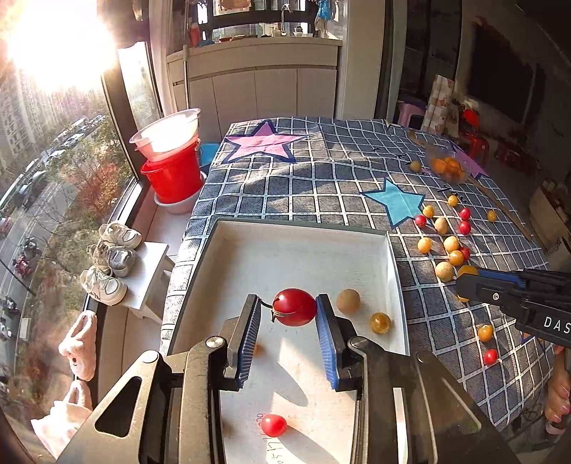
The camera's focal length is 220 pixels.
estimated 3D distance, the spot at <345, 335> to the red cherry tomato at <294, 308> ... 32 millimetres
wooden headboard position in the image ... No wooden headboard in view
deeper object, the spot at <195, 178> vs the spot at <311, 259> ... The spot at <195, 178>
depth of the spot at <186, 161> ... 965 millimetres
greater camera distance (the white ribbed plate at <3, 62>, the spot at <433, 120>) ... Not visible
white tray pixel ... <357, 258>
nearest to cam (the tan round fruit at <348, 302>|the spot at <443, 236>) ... The tan round fruit at <348, 302>
